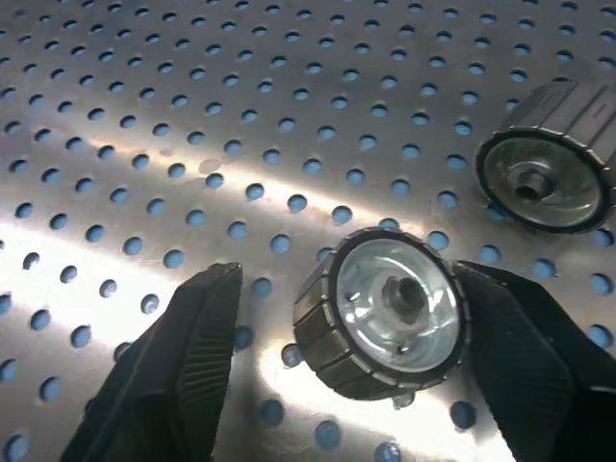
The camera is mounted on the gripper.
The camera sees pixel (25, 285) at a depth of 0.12 m.
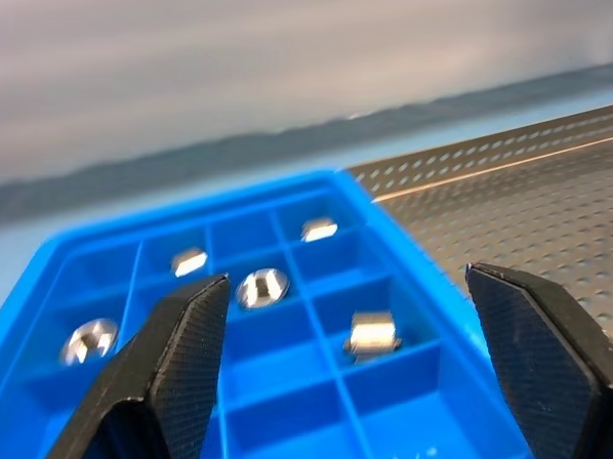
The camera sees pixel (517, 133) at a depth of 0.43 m.
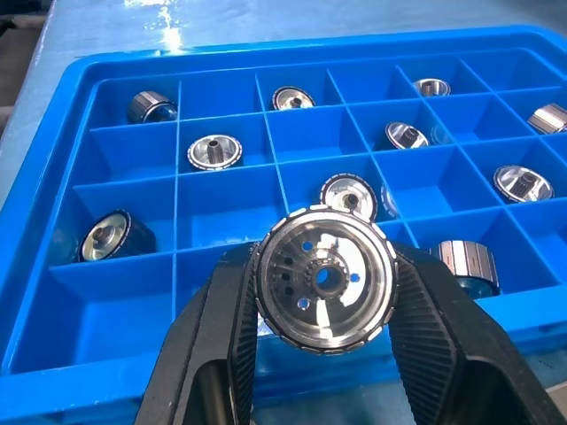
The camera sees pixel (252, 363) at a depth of 0.08 m.
